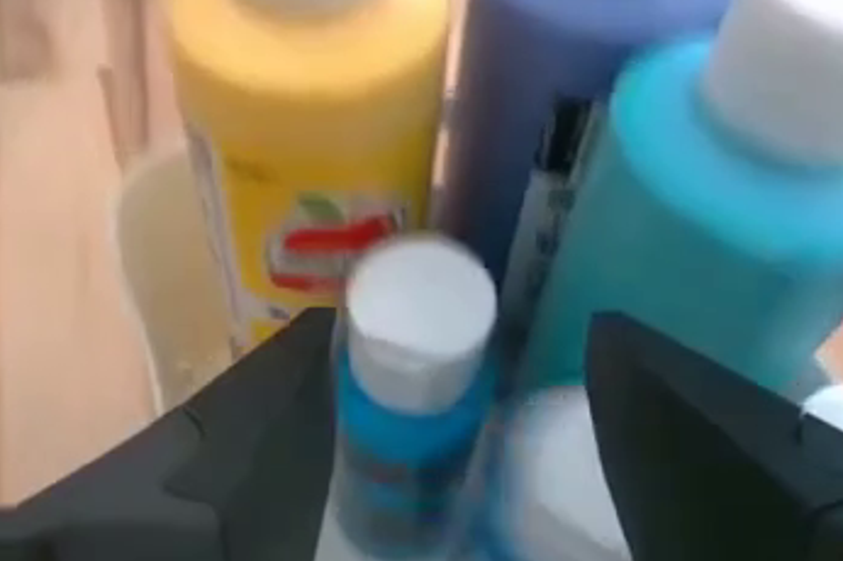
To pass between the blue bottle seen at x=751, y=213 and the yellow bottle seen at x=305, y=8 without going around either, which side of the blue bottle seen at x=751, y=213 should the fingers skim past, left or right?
left
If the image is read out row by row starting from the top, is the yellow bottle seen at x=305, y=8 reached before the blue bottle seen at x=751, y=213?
yes
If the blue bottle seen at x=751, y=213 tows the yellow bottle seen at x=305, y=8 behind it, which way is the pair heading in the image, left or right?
right
